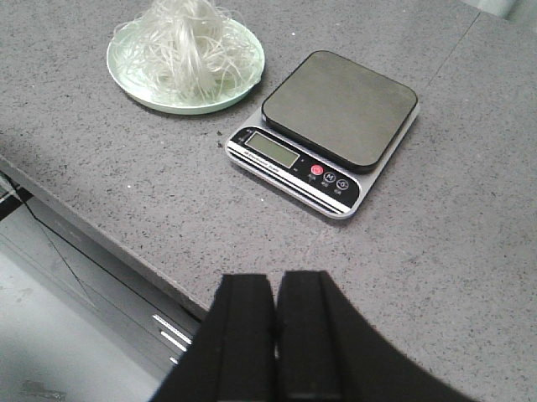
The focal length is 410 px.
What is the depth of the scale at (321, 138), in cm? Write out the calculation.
Physical size ≈ 14.0 cm
Opposite edges: (272, 93), (384, 165)
Size in pixels = √((384 − 272)² + (165 − 93)²) = 133 px
Depth = focal length × physical size ÷ size in pixels = 410 × 14.0 ÷ 133 = 43.2 cm
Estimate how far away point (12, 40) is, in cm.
50.8
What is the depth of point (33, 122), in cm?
43.7
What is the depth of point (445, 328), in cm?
35.1
